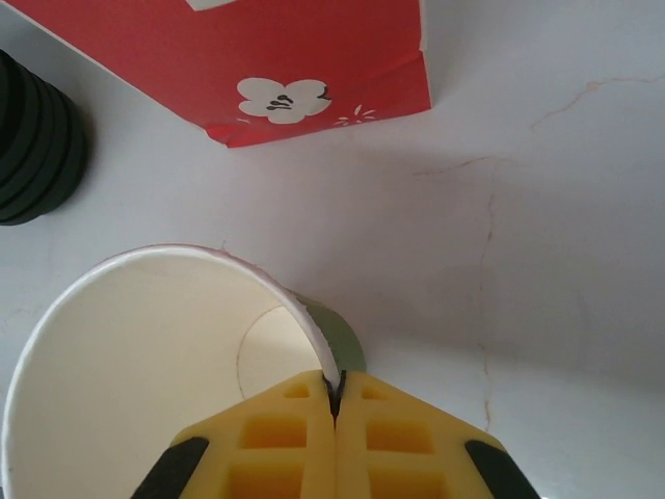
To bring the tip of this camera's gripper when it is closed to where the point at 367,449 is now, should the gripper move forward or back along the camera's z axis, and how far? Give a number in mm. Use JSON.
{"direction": "back", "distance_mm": 31}

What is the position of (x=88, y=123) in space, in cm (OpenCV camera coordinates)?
(-15.0, -7.9, 25.2)

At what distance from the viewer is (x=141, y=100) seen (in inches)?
9.52

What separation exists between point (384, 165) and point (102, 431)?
0.15 meters

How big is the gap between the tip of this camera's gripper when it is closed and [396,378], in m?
0.10

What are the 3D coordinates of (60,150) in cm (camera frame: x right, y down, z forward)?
(-14.5, -5.3, 21.7)

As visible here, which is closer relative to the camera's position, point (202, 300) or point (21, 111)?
point (202, 300)

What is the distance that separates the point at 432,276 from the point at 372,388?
109mm

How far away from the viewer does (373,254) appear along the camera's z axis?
19.2 centimetres

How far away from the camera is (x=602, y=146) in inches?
6.64

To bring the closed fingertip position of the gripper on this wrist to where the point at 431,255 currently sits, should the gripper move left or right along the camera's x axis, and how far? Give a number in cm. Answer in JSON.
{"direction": "right", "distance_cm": 4.4}

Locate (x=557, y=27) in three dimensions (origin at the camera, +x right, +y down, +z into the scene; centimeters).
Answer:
(10.0, -9.8, 17.8)

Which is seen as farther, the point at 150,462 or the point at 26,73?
the point at 26,73

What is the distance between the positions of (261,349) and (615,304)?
0.491ft

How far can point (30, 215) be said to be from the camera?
227mm

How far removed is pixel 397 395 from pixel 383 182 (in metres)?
0.13

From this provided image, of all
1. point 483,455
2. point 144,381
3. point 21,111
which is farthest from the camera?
point 21,111

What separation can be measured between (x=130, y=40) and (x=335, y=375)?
111 millimetres

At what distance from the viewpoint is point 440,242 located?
18.4 centimetres

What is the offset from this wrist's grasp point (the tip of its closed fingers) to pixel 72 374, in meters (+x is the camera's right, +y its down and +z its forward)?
(-0.075, 0.002, 0.021)

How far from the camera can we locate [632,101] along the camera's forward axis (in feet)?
0.55

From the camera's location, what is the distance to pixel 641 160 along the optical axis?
16.4cm

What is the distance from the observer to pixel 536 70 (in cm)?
17.9

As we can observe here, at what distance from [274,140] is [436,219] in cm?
8.8

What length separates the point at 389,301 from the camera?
18.8 centimetres

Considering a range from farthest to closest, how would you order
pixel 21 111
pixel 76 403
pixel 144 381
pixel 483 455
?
pixel 21 111, pixel 144 381, pixel 76 403, pixel 483 455

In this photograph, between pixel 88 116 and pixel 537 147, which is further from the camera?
pixel 88 116
